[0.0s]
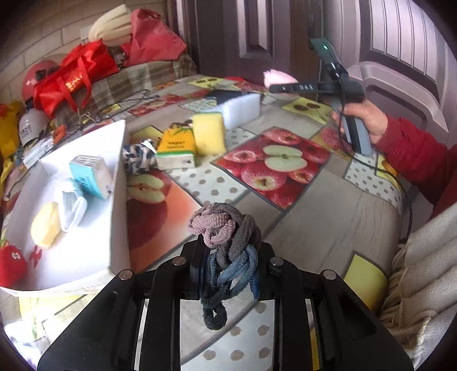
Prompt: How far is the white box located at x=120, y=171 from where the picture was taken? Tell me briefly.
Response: 18.4 cm, roughly.

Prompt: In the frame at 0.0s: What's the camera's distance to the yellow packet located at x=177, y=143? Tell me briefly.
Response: Estimated at 22.9 cm.

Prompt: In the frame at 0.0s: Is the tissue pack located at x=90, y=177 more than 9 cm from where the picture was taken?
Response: Yes

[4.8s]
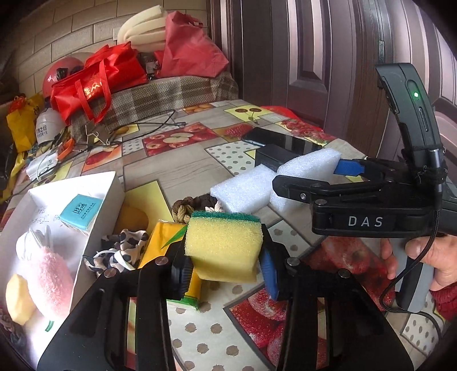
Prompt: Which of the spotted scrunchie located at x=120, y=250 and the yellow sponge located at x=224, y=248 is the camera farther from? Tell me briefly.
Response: Looks like the spotted scrunchie.

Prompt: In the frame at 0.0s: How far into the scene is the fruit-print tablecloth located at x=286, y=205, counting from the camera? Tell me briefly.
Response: Roughly 18.4 cm from the viewpoint.

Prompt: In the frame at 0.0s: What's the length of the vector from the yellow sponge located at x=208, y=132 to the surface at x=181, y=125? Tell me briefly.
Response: Looks like 9.1 cm.

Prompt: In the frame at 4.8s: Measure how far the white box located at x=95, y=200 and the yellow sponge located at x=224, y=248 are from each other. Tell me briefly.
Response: Close to 18.6 cm.

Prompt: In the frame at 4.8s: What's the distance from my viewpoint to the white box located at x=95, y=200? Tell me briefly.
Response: About 17.4 cm from the camera.

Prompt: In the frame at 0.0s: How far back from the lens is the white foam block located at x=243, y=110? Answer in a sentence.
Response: I'd estimate 29.6 cm.

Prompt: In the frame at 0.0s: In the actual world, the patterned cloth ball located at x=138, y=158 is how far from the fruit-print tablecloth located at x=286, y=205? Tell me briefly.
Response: Looks like 19.2 cm.

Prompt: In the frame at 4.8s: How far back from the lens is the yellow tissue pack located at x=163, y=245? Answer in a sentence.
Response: It's roughly 13.3 cm from the lens.

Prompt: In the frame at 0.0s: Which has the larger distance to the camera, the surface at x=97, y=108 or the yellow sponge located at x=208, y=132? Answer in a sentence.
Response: The surface at x=97, y=108 sits farther back.

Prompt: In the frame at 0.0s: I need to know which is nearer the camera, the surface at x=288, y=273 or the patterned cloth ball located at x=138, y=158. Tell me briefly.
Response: Should be the surface at x=288, y=273.

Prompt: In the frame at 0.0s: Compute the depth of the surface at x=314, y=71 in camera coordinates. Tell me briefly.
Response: Looks like 45.3 cm.

